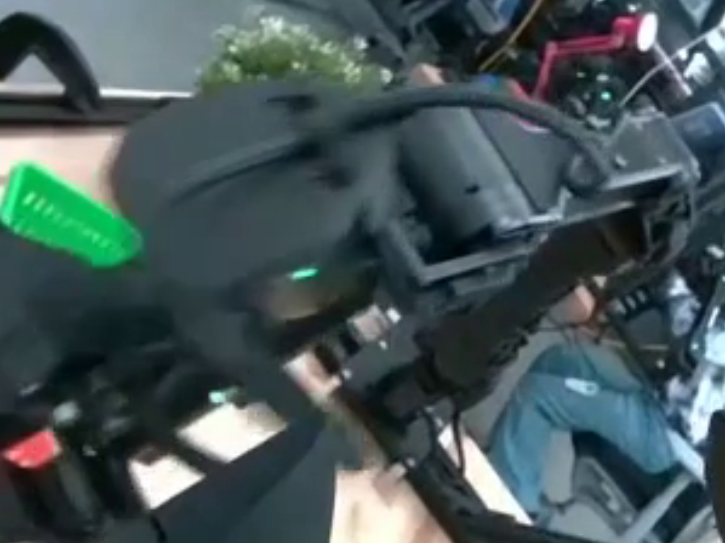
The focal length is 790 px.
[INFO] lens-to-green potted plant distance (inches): 24
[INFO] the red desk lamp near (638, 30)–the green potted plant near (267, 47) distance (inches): 105
